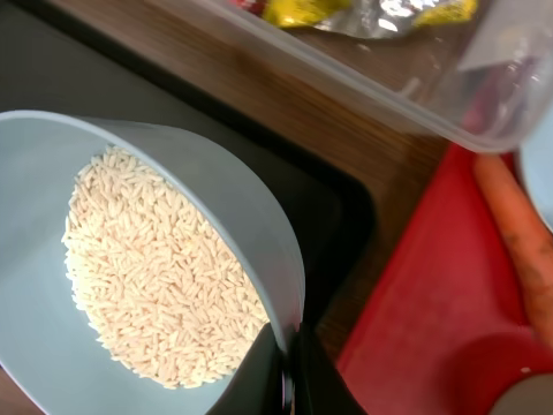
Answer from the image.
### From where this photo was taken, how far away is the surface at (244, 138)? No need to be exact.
~233 millimeters

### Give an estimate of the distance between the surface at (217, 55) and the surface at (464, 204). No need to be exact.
~189 millimeters

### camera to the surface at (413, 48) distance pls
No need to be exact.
~231 millimeters

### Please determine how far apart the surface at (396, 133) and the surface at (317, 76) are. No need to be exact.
~63 millimeters

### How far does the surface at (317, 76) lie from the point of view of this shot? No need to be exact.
~231 millimeters

